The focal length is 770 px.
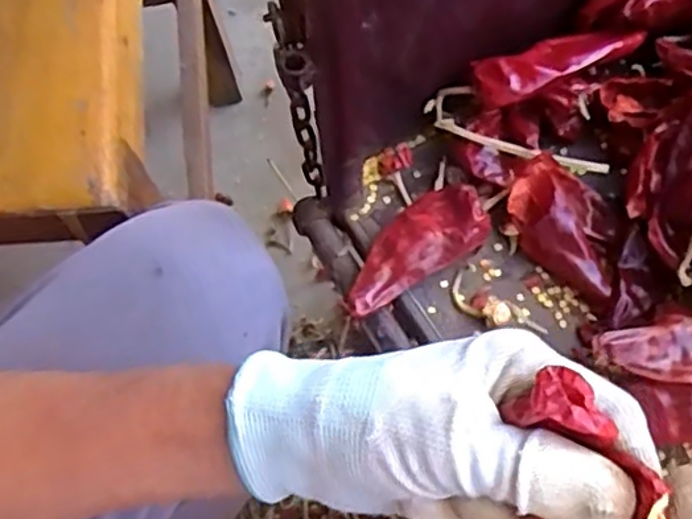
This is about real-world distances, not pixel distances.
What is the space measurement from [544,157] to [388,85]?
8.3 centimetres

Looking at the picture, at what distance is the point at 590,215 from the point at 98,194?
0.814 feet

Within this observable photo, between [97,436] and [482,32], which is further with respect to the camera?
[482,32]

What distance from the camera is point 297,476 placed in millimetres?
282

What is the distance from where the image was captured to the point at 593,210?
1.222ft

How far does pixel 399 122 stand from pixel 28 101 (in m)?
0.194

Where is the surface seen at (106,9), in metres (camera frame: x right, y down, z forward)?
(-0.131, -0.139, 0.442)

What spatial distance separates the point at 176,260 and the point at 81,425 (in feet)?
0.295

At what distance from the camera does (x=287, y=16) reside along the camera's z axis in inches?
11.33

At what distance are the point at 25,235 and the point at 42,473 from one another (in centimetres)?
16.9

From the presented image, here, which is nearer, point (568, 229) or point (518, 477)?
point (518, 477)

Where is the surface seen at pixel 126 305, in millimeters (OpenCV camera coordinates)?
(-97, 21, 358)

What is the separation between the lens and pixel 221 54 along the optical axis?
2.788 feet

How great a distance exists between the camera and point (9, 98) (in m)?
0.421

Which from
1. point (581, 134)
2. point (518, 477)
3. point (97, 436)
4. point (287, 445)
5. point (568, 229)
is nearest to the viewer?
point (518, 477)

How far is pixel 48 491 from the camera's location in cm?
30.9

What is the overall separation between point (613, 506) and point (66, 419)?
0.204 m

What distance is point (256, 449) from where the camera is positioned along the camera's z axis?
0.283 metres

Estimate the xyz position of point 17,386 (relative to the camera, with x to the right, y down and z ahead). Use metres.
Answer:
(-0.129, 0.050, 0.323)

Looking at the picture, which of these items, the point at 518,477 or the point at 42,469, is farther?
the point at 42,469

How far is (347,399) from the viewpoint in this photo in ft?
0.858

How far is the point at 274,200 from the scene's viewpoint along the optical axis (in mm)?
878

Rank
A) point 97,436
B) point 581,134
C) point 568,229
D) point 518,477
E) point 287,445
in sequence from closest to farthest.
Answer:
point 518,477, point 287,445, point 97,436, point 568,229, point 581,134
